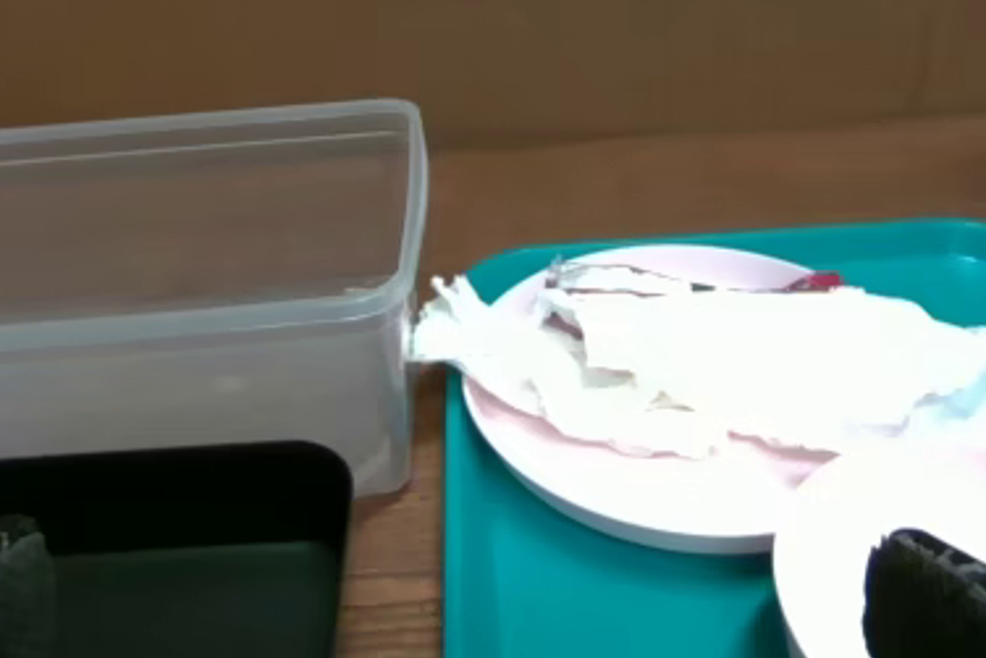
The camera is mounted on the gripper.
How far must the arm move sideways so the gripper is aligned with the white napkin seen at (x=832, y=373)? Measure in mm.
right: 135 millimeters

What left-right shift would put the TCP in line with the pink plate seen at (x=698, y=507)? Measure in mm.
right: 83 millimeters

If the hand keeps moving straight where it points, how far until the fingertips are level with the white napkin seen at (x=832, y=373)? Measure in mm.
191 millimeters

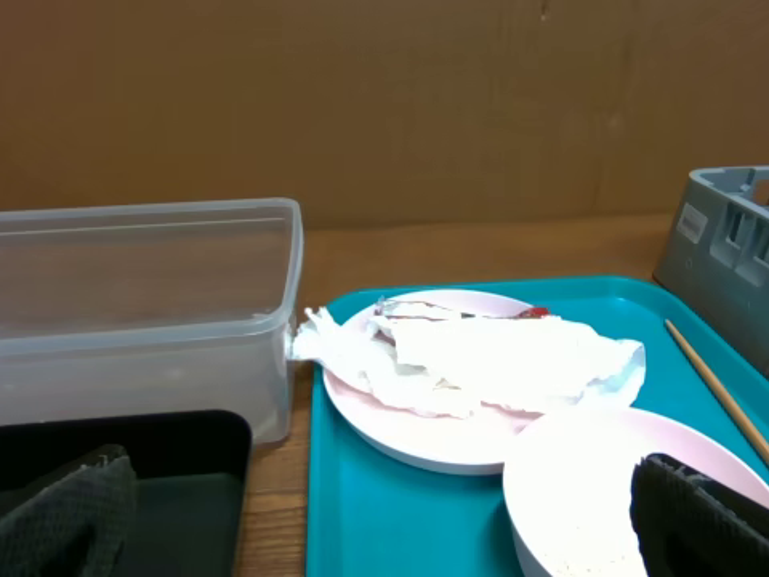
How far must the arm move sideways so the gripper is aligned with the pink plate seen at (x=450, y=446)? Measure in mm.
right: 39 millimeters

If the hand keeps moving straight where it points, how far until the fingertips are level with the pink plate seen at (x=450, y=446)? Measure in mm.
164 millimeters

